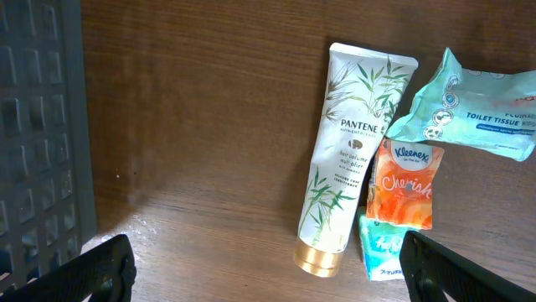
Counting only the direction the gripper points, the orange tissue pack is ahead of the jaw tips by 139mm.
The lateral shift required before the jaws line up with the Pantene tube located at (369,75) is 87mm right.
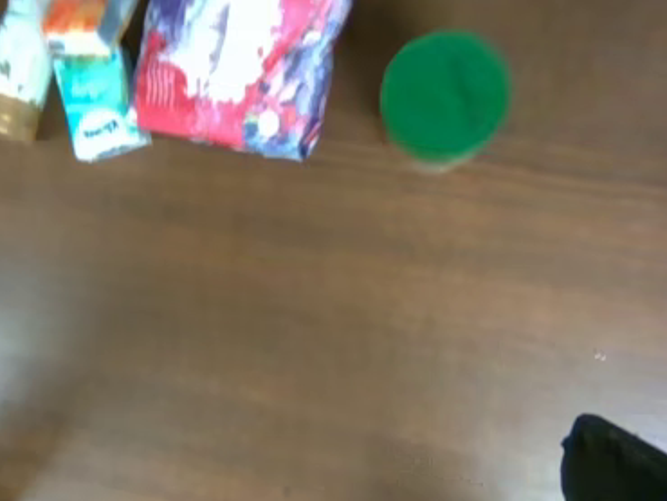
Counting only the direction the gripper points, the Pantene tube is ahead of the jaw tips by 345mm.
The lateral shift required before the jaws line up with the Pantene tube is 179mm left.
